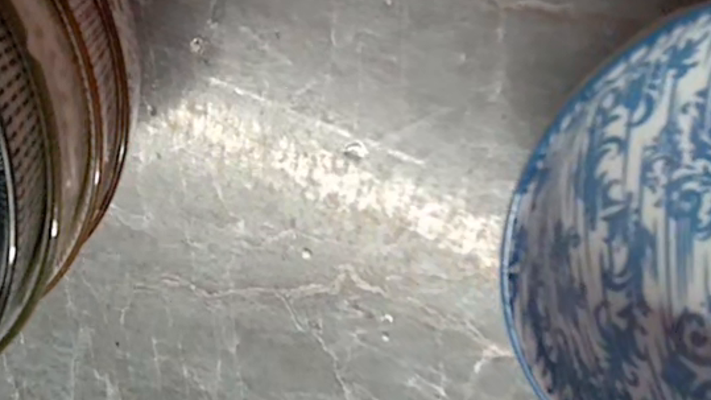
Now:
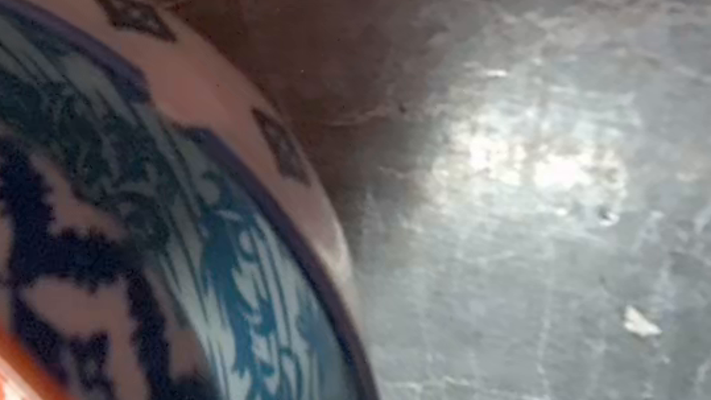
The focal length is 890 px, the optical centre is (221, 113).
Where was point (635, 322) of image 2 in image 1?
out of view
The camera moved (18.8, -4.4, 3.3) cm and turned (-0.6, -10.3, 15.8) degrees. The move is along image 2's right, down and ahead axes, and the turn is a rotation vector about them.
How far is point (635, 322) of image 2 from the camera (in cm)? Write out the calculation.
In image 1: out of view, so can't triangulate
Depth by eye ~ 14.7 cm
